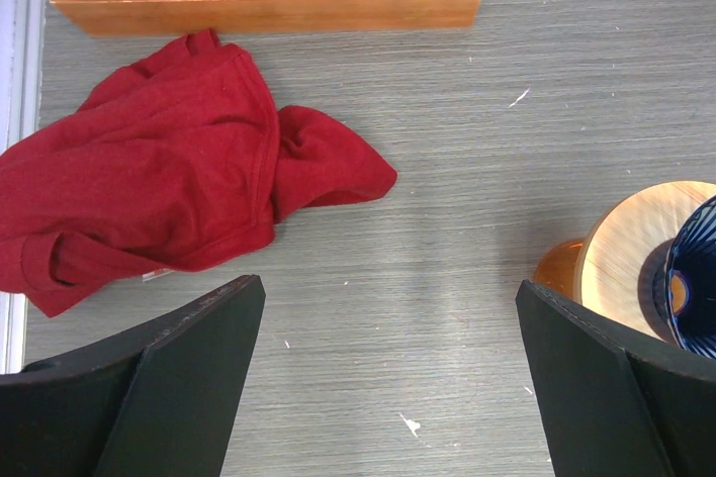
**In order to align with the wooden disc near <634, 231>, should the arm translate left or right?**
Right.

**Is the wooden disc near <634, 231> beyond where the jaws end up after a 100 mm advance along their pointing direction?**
No.

